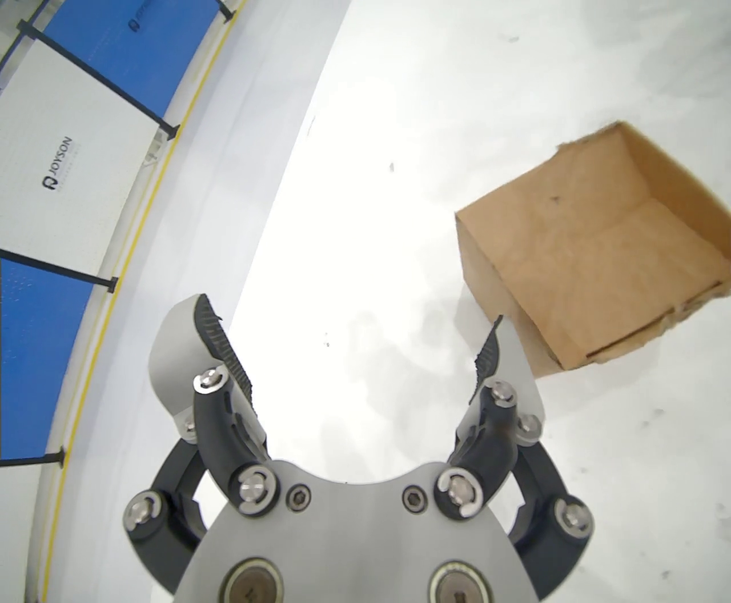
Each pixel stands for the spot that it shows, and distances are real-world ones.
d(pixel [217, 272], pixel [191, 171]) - 1.02 m
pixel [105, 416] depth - 1.74 m
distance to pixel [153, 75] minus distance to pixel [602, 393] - 1.93 m
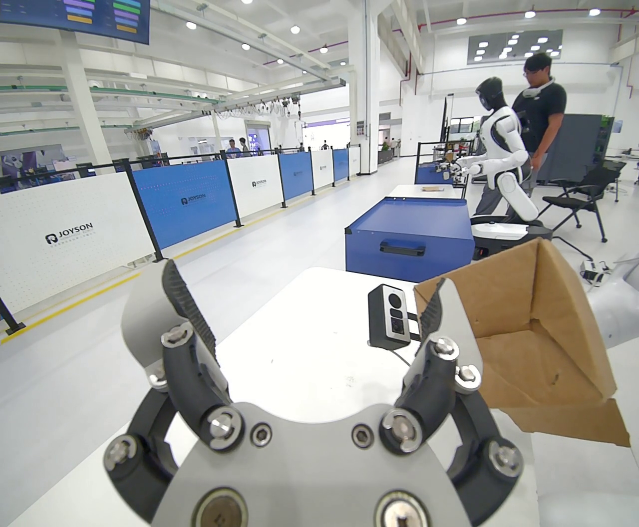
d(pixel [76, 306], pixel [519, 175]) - 3.96 m
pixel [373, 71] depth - 5.40 m
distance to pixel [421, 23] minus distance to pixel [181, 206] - 2.92 m
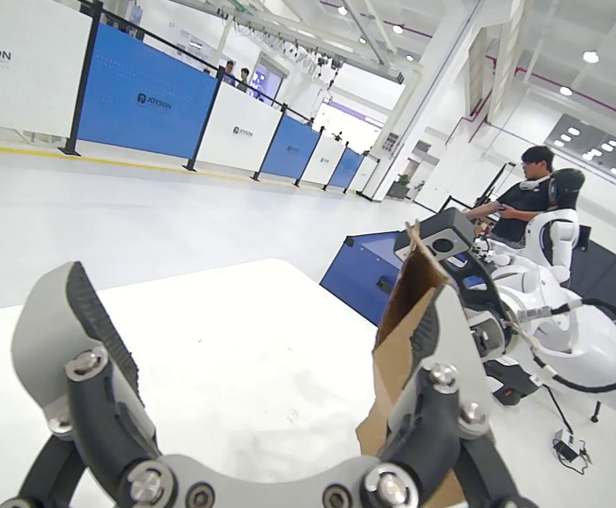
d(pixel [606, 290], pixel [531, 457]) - 4.25 m
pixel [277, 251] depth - 2.81 m
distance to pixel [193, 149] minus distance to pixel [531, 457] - 1.72 m
